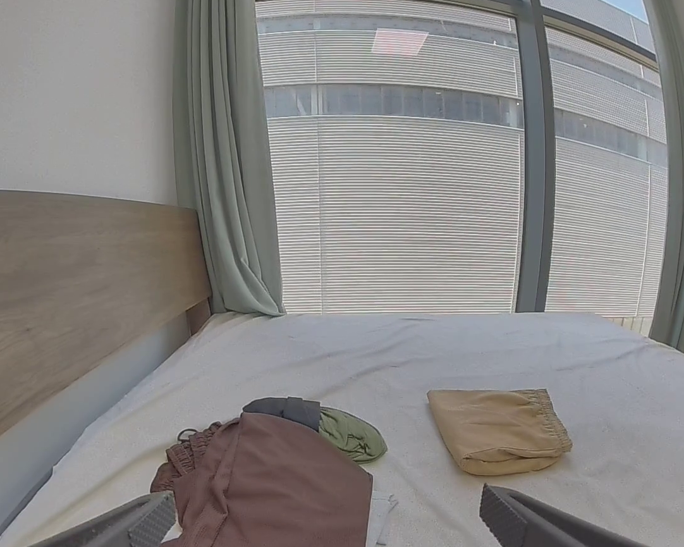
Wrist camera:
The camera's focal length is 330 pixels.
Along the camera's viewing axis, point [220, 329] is 1162 millimeters out.
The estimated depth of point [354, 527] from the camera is 328 millimeters.
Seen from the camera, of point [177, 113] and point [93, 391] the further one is point [177, 113].
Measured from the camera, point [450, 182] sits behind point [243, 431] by 1142 millimeters.
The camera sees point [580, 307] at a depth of 1642 millimeters.
